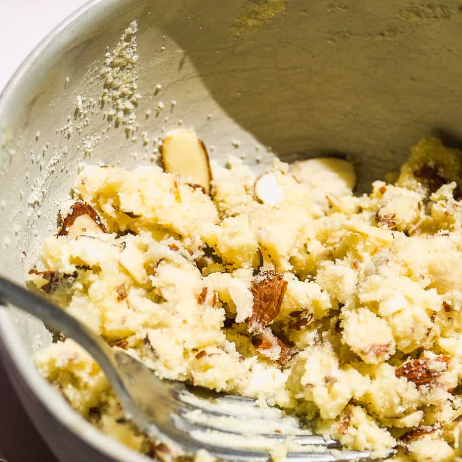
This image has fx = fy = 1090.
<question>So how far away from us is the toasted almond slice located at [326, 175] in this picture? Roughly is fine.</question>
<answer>approx. 27 centimetres</answer>
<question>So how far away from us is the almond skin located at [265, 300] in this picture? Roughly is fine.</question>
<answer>approx. 23 centimetres</answer>
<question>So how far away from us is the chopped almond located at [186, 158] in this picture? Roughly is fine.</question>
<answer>approx. 26 centimetres</answer>
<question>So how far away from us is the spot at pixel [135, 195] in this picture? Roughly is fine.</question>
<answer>approx. 24 centimetres</answer>
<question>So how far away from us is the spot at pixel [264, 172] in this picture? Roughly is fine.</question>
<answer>approx. 27 centimetres</answer>
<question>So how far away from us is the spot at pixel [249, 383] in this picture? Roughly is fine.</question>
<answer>approx. 23 centimetres</answer>
